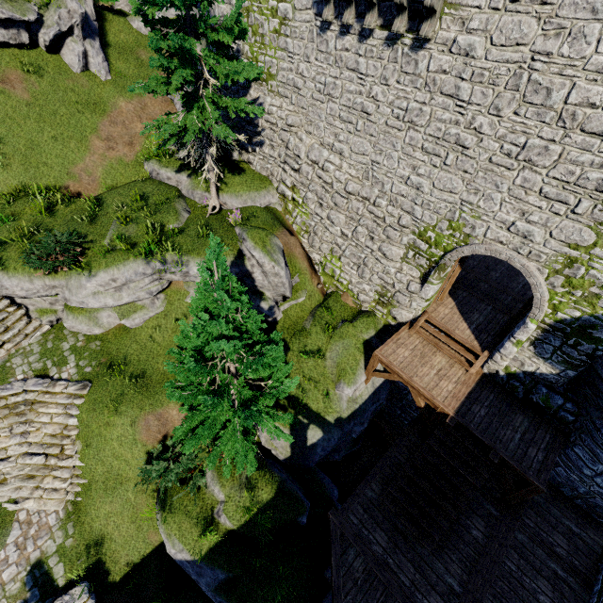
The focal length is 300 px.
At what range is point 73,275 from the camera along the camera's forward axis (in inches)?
437

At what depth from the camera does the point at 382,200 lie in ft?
36.9

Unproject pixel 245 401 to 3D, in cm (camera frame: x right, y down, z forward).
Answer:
(-157, 282, 847)

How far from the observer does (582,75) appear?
251 inches

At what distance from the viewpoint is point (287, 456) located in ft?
38.0

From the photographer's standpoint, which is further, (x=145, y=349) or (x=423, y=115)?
(x=145, y=349)

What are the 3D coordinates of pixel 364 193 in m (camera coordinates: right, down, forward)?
(2.40, -4.13, 11.54)

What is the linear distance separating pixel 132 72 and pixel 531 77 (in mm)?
19620

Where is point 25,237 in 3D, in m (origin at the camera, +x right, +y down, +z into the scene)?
(-10.90, -2.51, 11.92)

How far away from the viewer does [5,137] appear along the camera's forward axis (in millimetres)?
13352

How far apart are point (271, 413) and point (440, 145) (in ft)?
32.3

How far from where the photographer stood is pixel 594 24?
5.97 metres

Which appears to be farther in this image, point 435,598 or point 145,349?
point 145,349

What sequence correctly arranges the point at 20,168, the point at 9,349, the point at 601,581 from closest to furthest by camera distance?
the point at 601,581
the point at 9,349
the point at 20,168

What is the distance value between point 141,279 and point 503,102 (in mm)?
12503

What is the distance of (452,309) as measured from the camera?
41.1ft

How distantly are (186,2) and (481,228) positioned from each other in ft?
37.5

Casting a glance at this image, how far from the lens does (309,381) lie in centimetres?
1208

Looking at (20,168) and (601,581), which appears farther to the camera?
(20,168)

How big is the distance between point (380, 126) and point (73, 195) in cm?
1394

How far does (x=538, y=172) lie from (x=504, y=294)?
320 inches

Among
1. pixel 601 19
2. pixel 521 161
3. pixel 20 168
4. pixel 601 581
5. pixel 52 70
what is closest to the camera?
pixel 601 19

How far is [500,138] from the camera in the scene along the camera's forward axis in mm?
7871
